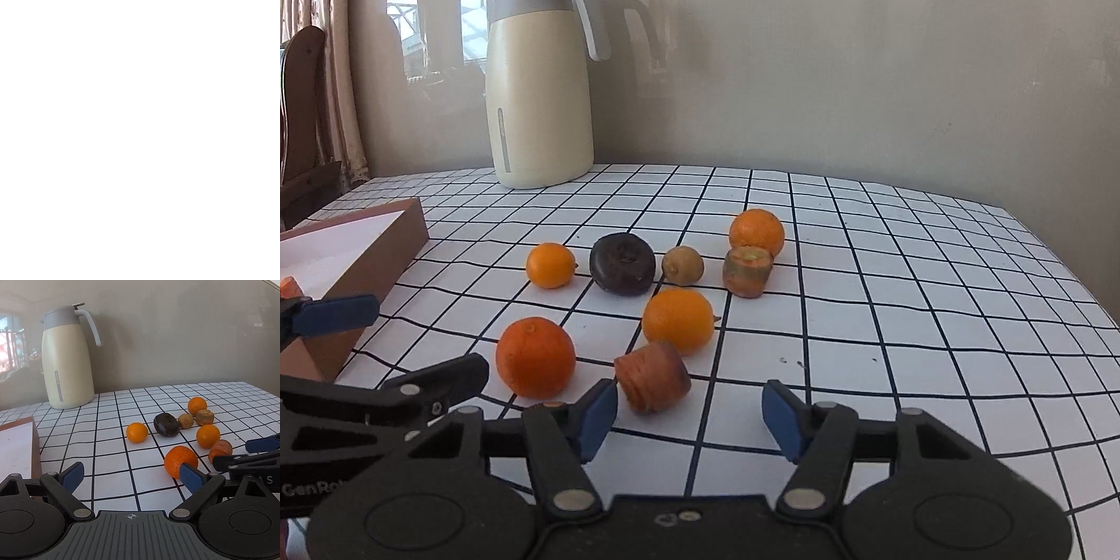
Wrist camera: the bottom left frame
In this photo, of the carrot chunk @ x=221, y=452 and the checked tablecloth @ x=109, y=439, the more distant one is the checked tablecloth.
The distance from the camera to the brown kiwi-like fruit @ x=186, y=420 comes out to 276 mm.
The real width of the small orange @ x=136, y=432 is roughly 34 mm.
